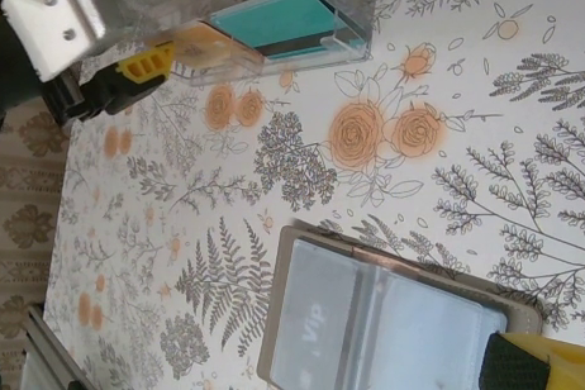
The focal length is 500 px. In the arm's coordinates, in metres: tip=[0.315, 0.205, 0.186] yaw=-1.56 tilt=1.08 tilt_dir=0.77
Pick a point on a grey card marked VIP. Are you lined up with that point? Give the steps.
Grey card marked VIP: pixel (314, 331)
Going straight down, the gripper lands at: (580, 321)
Offset right in the picture ≈ -0.138 m
Offset up in the picture ≈ -0.007 m
Picture right, in the arm's axes = (cos(yaw), sin(yaw)) = (cos(-1.56), sin(-1.56)) = (0.011, -1.000)
Picture up, in the arm's axes = (-sin(yaw), cos(yaw)) = (1.000, 0.011)
Move = offset right × picture right + offset up × picture up = -0.138 × (0.011, -1.000) + (-0.007) × (1.000, 0.011) = (-0.009, 0.138) m
New position = tip + move = (0.315, 0.205) + (-0.009, 0.138) = (0.306, 0.343) m
Distance to move = √((-0.009)² + 0.138²) = 0.138 m
Lined up (within 0.02 m)? 0.138 ≥ 0.02, so no
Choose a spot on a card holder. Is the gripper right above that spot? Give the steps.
Card holder: pixel (396, 356)
Going straight down, the gripper lands at: (580, 321)
Offset right in the picture ≈ -0.082 m
Offset up in the picture ≈ -0.017 m
Picture right, in the arm's axes = (cos(yaw), sin(yaw)) = (cos(-1.56), sin(-1.56)) = (0.011, -1.000)
Picture up, in the arm's axes = (-sin(yaw), cos(yaw)) = (1.000, 0.011)
Move = offset right × picture right + offset up × picture up = -0.082 × (0.011, -1.000) + (-0.017) × (1.000, 0.011) = (-0.018, 0.082) m
New position = tip + move = (0.315, 0.205) + (-0.018, 0.082) = (0.297, 0.287) m
Distance to move = √((-0.018)² + 0.082²) = 0.084 m
Lined up (within 0.02 m)? 0.084 ≥ 0.02, so no
